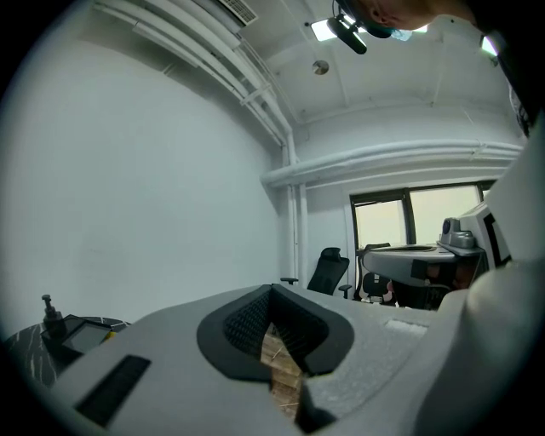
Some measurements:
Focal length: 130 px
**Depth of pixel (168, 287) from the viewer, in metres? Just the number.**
0.681

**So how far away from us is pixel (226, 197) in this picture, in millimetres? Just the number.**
1230

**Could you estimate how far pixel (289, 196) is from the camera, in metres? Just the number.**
1.795

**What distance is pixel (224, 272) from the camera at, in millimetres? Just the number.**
1101

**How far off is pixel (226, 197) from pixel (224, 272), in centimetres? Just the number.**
72.3

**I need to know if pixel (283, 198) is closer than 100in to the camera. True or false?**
True.

